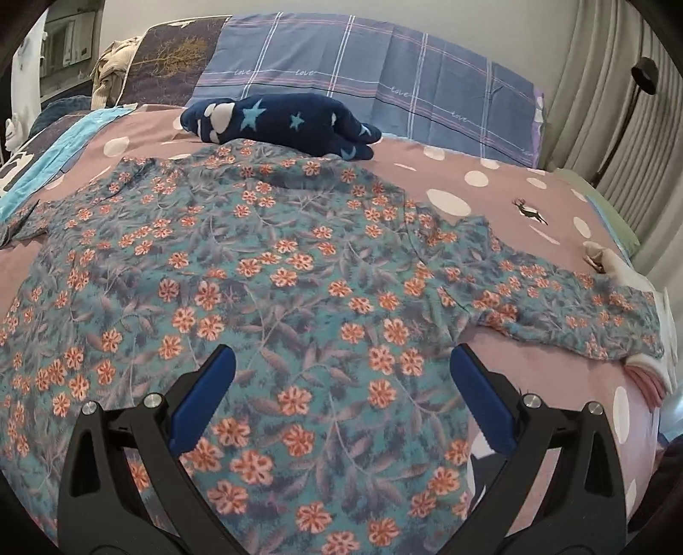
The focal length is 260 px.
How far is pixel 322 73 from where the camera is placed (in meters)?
0.76

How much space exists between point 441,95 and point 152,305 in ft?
3.55

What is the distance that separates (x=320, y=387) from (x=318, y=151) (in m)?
0.30

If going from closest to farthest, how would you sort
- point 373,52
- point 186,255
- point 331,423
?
point 331,423 → point 186,255 → point 373,52

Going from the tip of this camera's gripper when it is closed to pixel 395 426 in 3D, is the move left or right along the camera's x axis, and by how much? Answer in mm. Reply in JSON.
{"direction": "right", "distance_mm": 30}

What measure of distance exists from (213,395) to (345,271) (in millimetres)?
151

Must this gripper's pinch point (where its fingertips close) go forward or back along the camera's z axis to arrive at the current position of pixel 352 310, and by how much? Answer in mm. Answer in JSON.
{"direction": "forward", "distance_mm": 59}

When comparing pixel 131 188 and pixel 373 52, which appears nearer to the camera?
pixel 131 188

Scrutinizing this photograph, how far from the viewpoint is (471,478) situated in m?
0.11

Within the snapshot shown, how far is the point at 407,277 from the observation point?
0.22 metres

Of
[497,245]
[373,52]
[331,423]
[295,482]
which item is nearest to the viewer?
[295,482]

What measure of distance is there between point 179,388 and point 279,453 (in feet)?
0.25

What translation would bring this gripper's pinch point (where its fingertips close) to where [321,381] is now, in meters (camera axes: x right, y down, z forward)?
(-0.014, 0.030, 0.019)

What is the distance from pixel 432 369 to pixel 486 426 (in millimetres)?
94

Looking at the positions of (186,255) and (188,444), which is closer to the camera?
(188,444)

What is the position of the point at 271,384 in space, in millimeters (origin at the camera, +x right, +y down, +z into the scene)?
(-41, 67, 140)

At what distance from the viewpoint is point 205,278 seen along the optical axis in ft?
0.56

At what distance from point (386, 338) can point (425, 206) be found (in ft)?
0.60

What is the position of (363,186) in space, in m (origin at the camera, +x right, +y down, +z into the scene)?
(0.025, -0.100, 0.303)

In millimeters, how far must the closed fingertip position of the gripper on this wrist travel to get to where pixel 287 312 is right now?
56

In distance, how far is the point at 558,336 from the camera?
180 mm

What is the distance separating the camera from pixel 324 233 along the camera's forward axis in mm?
250

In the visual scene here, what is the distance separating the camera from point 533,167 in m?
0.86

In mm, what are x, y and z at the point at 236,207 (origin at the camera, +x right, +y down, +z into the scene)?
(-107, -63, 244)

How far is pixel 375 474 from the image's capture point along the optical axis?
0.11m

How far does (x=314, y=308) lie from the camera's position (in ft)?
0.59

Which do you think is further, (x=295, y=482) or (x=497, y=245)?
(x=497, y=245)
